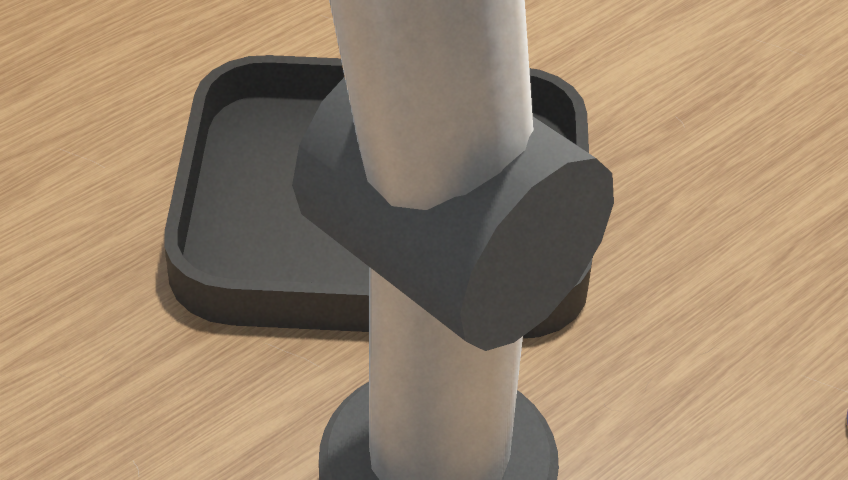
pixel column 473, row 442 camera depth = 63 cm
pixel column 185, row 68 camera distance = 91 cm
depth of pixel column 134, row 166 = 85 cm
